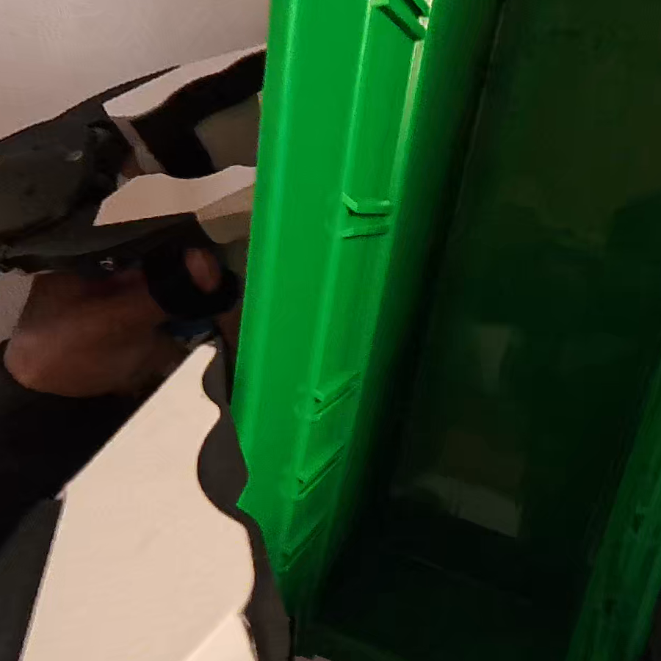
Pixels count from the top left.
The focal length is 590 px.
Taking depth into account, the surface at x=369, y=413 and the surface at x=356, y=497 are 3.2 cm apart.
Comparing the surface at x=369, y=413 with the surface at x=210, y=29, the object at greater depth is the surface at x=210, y=29.
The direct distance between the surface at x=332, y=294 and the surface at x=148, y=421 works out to 5.4 cm.
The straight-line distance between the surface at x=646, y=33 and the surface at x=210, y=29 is 26.9 cm.
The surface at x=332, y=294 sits 14.5 cm from the camera.
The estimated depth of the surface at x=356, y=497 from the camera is 19.3 cm.
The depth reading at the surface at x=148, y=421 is 10.7 cm.
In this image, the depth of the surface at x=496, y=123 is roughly 18.5 cm.
